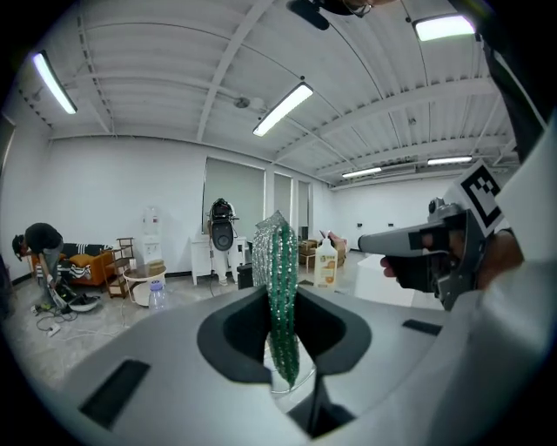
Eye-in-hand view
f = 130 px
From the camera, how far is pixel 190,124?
1.76 m
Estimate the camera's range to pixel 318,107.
1.58 m
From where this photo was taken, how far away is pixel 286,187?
3.87 m
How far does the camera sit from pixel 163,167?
1.87 m
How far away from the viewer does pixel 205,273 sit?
2.01 m
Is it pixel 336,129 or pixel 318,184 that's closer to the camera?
pixel 336,129
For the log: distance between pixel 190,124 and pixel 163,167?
0.94 m
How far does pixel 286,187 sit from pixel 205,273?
3.08 m
